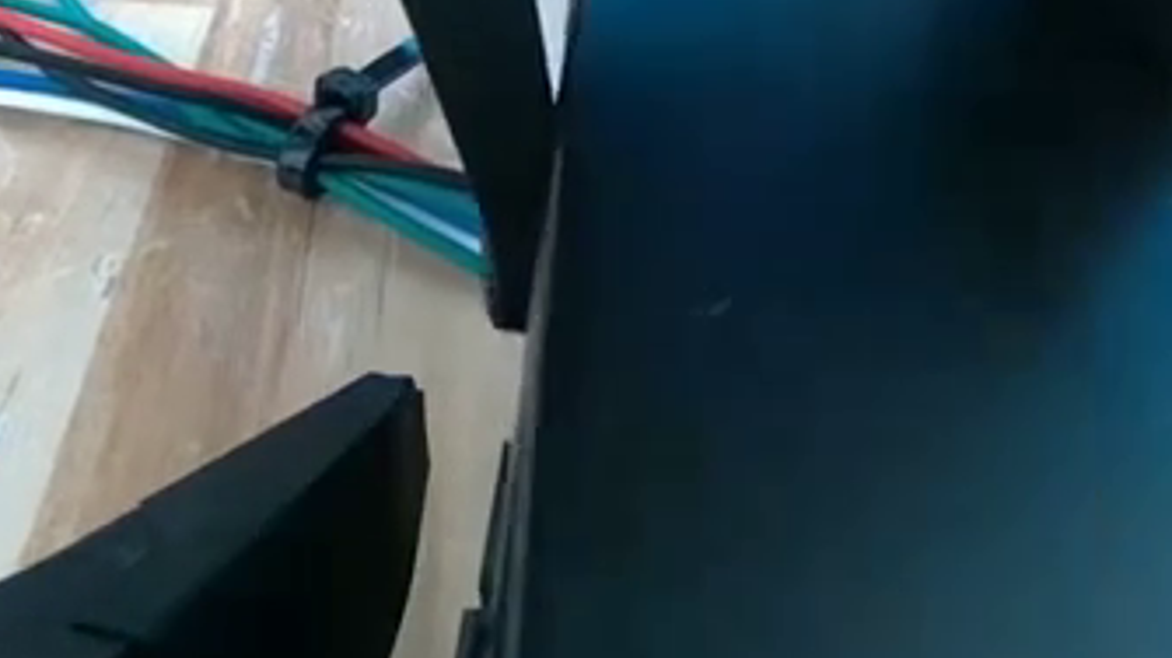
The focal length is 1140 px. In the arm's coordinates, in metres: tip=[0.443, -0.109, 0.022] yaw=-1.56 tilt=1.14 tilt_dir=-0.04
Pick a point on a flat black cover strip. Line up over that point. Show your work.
Flat black cover strip: at (890, 288)
Spot straight below the gripper: (761, 424)
Error right in the image ≈ 0.000 m
Error up in the image ≈ -0.017 m (measured in the arm's xy plane; from this camera angle, the point appears above the landing spot)
Image right, in the arm's axes = (cos(yaw), sin(yaw)) = (cos(-1.56), sin(-1.56)) = (0.011, -1.000)
Image up, in the arm's axes = (-sin(yaw), cos(yaw)) = (1.000, 0.011)
Move = error right × image right + error up × image up = 0.000 × (0.011, -1.000) + (-0.017) × (1.000, 0.011) = (-0.017, 0.000) m
Target = tip + move = (0.443, -0.109) + (-0.017, 0.000) = (0.426, -0.109) m
Length of the move = √((-0.017)² + 0.000²) = 0.017 m
Already lined up (within 0.02 m)? 0.017 < 0.02, so yes
